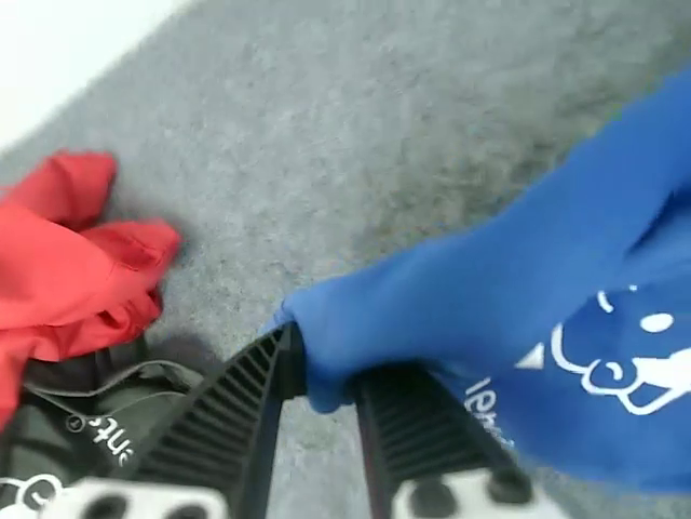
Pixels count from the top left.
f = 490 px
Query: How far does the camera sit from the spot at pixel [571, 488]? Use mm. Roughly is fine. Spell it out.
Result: Two hundred fifty-eight millimetres
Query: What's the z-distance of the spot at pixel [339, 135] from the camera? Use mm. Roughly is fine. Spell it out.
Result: Three hundred fifty-six millimetres
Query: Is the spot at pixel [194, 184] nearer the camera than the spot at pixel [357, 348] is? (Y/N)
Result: N
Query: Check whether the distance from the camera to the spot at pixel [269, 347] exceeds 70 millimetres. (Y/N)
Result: Y
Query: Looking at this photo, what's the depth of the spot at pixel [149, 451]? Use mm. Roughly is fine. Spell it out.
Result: Eighty-five millimetres
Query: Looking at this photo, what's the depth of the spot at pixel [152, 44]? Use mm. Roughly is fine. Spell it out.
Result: Four hundred thirty-three millimetres
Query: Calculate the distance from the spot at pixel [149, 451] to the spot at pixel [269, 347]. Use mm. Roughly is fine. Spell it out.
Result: Forty-four millimetres
